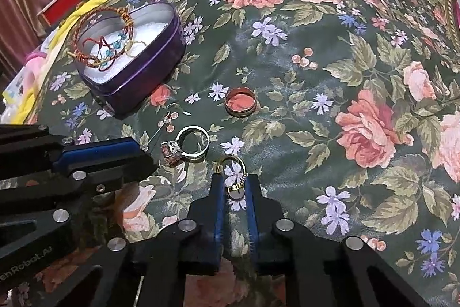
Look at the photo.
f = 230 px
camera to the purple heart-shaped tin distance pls 6.0 in
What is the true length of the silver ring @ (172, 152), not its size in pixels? 1.2 in
